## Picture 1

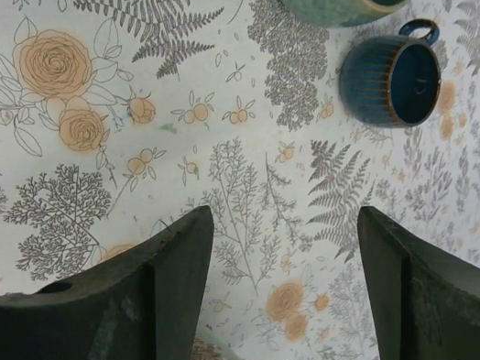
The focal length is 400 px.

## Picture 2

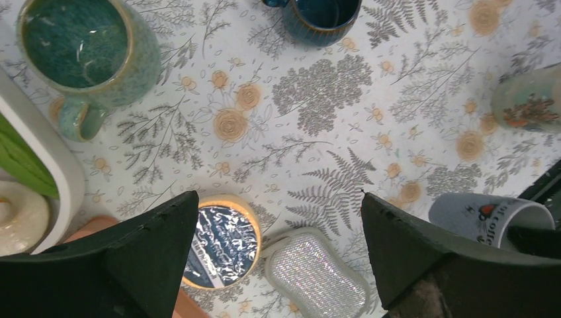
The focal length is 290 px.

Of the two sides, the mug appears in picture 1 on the right.
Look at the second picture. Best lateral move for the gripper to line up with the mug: left.
